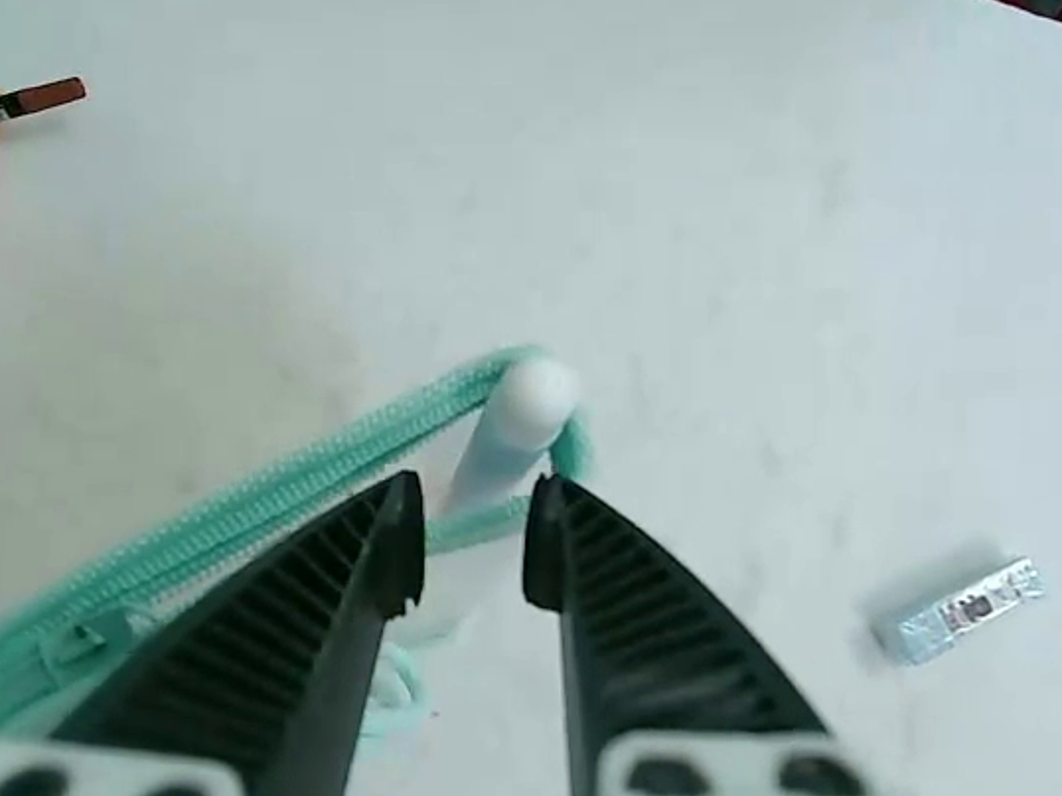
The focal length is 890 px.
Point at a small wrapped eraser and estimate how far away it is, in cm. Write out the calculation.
Location: (962, 609)
Edges: (883, 649), (1038, 569)
Apparent size = √((1038 − 883)² + (649 − 569)²) = 174 px
Real size ≈ 7.0 cm
Distance = focal length × real size ÷ apparent size = 890 × 7.0 ÷ 174 = 35.8 cm
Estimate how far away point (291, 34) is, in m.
0.403
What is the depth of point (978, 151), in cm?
39.8
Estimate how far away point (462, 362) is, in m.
0.362
